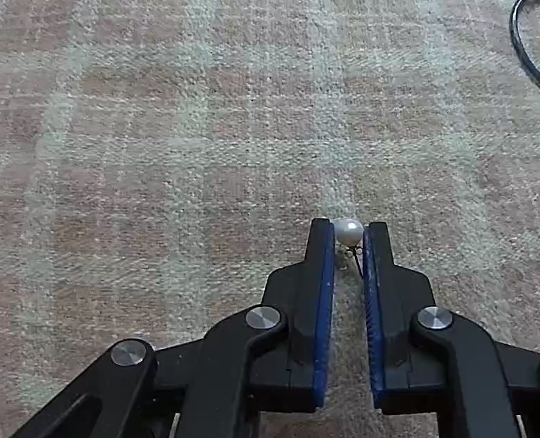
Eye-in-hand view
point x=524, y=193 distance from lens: 14 centimeters.
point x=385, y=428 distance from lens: 12 centimeters.
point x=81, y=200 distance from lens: 13 centimeters.
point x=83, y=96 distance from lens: 14 centimeters.
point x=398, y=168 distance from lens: 14 centimeters.
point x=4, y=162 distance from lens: 13 centimeters.
